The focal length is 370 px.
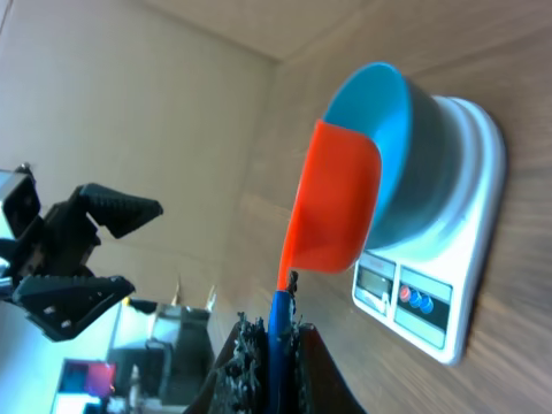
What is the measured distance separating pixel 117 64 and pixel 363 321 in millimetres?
871

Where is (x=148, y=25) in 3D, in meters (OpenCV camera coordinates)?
(-0.320, -0.457, 0.945)

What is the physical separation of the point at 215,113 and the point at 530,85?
0.865 meters

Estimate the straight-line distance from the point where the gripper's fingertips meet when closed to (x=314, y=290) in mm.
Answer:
460

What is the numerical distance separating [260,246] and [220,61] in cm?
53.7

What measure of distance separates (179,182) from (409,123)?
2.908 ft

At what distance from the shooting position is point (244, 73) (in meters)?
1.050

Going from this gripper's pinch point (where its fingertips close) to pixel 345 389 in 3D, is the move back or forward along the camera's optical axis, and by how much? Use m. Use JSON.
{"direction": "back", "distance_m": 0.034}

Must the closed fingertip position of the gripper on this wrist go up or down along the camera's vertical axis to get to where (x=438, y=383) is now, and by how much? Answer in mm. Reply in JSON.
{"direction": "down", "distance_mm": 111}

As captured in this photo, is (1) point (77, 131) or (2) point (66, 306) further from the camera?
(1) point (77, 131)

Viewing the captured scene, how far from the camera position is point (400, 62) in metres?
0.470

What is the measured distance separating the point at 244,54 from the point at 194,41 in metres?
0.136

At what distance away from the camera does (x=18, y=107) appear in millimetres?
899

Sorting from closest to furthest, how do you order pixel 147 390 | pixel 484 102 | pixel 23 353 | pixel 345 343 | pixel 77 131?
pixel 484 102, pixel 345 343, pixel 77 131, pixel 23 353, pixel 147 390

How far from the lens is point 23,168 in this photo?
0.323 m

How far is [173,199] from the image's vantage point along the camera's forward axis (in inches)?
41.62

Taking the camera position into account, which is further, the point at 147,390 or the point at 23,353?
the point at 147,390

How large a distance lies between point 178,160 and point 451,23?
80.1 centimetres

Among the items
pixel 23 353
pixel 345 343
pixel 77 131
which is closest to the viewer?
pixel 345 343

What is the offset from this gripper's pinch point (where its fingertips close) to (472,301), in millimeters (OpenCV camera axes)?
(152, 41, 194)

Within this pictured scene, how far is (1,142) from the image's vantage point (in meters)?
0.901

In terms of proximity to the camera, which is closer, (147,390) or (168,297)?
(168,297)

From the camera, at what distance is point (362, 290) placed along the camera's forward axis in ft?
1.325

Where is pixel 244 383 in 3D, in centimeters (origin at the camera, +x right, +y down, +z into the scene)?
(-0.5, 3.0, 6.4)

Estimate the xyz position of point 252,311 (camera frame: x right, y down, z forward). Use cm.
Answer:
(-4.8, 21.4, 77.1)

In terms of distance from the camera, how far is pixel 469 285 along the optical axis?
0.279 meters

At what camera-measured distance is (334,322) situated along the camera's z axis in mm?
473
